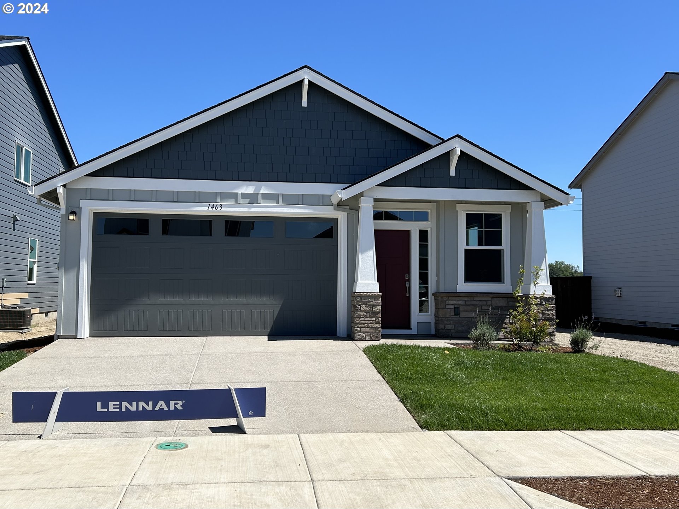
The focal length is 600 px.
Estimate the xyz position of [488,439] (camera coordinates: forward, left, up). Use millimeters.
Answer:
(6109, -1517, -1876)

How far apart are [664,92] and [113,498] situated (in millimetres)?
17704

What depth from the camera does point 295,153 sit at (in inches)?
503

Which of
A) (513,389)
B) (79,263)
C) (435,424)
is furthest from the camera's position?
(79,263)

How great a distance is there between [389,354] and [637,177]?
40.0 ft

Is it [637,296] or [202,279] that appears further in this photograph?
[637,296]

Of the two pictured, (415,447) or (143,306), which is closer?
(415,447)

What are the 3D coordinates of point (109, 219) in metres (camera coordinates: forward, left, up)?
(12.29, 4.69, 0.72)

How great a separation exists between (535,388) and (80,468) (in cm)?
565

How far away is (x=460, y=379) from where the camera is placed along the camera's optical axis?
8.32 meters

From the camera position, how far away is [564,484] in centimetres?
489

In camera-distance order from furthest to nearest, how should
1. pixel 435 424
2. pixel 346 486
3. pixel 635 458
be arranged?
pixel 435 424 → pixel 635 458 → pixel 346 486

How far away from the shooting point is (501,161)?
12.0 m

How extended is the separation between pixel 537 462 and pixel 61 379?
6.51 m

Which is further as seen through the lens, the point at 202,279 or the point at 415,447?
the point at 202,279

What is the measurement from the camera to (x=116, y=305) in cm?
1212

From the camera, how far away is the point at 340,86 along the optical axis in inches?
506

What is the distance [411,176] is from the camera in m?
12.0

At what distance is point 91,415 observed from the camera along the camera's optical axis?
20.1ft

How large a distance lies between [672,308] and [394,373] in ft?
37.0

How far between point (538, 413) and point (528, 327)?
4.70 m

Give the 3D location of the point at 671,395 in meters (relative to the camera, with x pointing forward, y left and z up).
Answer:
(7.98, -4.40, -1.86)

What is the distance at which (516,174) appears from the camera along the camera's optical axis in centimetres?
1208
